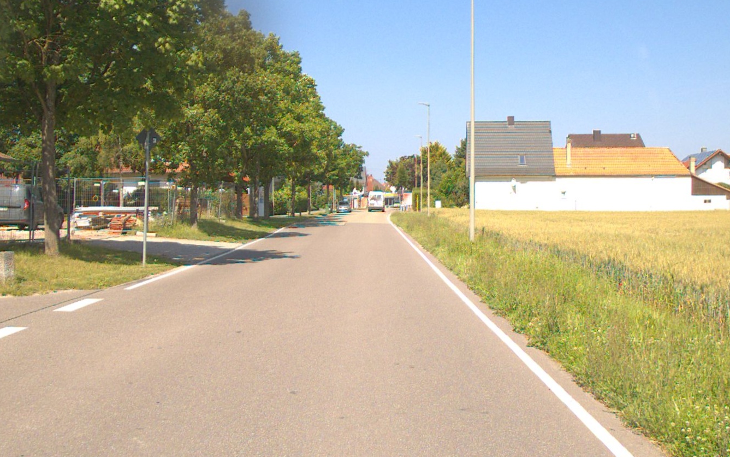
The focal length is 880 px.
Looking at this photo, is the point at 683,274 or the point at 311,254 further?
the point at 311,254

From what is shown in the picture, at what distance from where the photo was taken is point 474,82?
28.7 m

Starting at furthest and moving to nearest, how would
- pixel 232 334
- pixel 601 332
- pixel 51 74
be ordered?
pixel 51 74 > pixel 232 334 > pixel 601 332

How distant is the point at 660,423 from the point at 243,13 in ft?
104

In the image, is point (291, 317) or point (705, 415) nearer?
point (705, 415)

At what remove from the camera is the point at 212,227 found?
40.4m

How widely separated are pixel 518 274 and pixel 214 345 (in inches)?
285

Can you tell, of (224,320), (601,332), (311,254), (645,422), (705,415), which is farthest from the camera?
(311,254)

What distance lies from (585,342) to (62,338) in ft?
18.7

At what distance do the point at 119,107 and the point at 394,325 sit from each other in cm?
1022

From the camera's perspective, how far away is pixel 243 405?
6.82m

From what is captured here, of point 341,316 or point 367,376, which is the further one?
point 341,316

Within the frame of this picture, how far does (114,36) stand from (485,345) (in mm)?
11932

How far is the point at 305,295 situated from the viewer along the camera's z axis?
14.6m

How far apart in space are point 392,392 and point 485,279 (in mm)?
8739

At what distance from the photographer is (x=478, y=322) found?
1147cm

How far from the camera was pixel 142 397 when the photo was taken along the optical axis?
7.07 meters

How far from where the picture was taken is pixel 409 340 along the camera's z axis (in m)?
9.97

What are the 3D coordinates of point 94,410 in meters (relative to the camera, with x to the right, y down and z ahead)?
(-1.96, 1.26, 6.49)

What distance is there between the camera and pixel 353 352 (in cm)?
911

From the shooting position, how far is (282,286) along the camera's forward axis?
52.9ft

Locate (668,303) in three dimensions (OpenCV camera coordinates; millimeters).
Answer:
(4156, 981, 11995)

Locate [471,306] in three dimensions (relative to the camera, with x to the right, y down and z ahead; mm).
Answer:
(1597, 1119, 13212)
